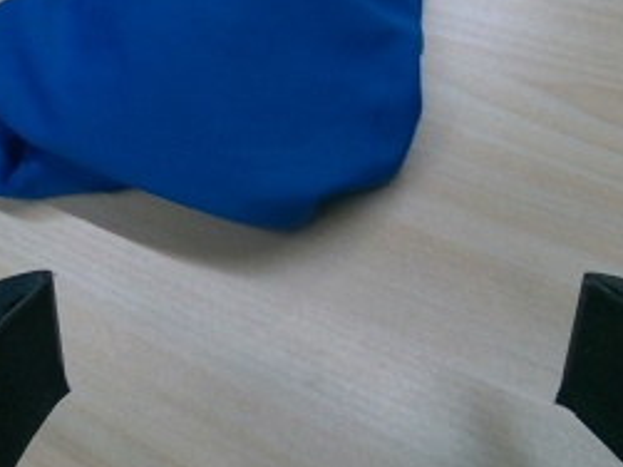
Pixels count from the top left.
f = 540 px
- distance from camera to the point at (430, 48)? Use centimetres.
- 17.6 cm from the camera.
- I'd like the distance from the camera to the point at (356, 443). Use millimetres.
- I'd say 117 mm.
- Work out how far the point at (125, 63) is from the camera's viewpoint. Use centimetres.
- Its depth is about 13.4 cm.
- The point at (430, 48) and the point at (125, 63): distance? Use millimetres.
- It's about 95 mm.
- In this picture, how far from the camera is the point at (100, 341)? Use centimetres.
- Somewhere near 12.7 cm.
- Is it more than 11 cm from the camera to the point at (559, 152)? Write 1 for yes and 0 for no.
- 1
